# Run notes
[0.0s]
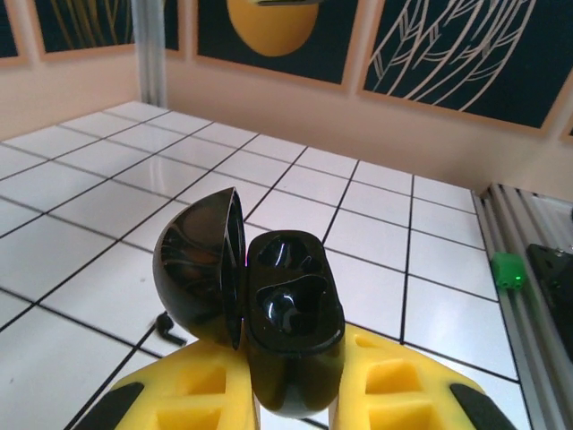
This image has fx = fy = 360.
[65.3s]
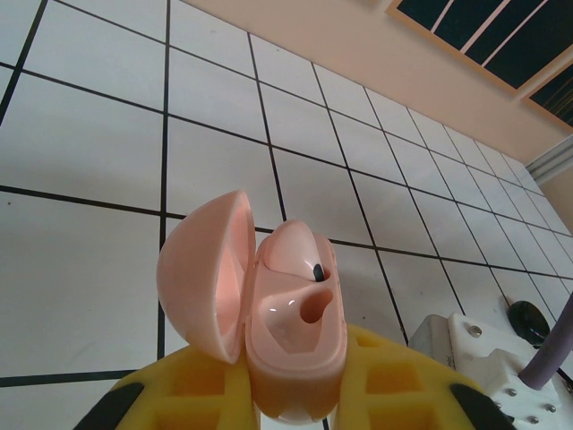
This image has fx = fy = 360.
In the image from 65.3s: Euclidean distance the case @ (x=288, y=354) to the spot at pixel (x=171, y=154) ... 0.24 metres.
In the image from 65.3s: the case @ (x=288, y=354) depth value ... 0.07 metres.
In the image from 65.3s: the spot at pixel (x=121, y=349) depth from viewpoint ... 0.18 metres.
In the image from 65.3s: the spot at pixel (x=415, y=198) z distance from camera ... 0.44 metres.
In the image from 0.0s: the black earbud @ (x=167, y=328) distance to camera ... 0.29 metres.
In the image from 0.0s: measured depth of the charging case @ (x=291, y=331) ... 0.07 metres.
